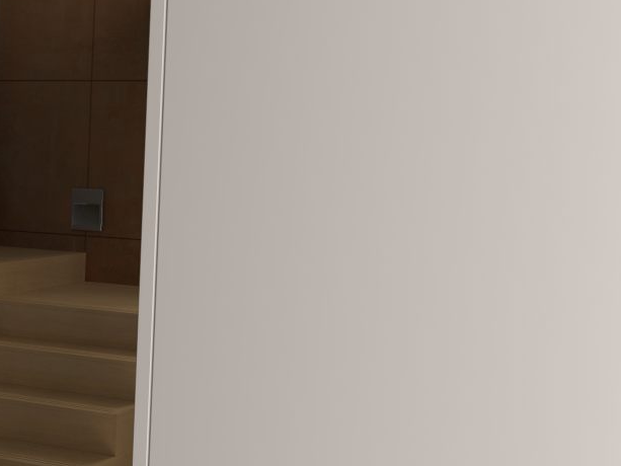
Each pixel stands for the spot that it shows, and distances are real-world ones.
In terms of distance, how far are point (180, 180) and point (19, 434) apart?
334cm

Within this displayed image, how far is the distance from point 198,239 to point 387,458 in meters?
0.31

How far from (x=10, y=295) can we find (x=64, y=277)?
58cm

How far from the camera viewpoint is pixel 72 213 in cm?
554

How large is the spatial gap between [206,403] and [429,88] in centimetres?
43

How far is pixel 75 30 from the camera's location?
5.51m

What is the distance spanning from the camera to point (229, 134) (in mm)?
995

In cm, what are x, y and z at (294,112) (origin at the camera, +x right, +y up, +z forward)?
(-2, 13, 97)

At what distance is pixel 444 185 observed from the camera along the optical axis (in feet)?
3.06

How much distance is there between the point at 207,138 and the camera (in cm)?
100

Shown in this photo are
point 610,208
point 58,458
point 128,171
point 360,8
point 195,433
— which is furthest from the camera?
point 128,171

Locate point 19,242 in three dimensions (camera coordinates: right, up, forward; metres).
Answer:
(-1.87, -0.06, 5.68)

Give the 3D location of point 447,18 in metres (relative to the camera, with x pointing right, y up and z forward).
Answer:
(0.14, 0.22, 0.92)

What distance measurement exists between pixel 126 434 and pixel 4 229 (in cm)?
231

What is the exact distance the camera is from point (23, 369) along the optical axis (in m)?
4.26

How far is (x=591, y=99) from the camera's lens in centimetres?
89

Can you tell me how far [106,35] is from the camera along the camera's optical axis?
545 centimetres

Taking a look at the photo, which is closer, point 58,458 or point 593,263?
point 593,263

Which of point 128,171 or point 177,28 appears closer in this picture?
point 177,28

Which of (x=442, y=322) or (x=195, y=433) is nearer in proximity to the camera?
(x=442, y=322)

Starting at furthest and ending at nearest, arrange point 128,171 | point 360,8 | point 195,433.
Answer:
point 128,171, point 195,433, point 360,8

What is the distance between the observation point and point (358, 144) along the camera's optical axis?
37.6 inches

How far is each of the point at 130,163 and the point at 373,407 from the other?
4.66m
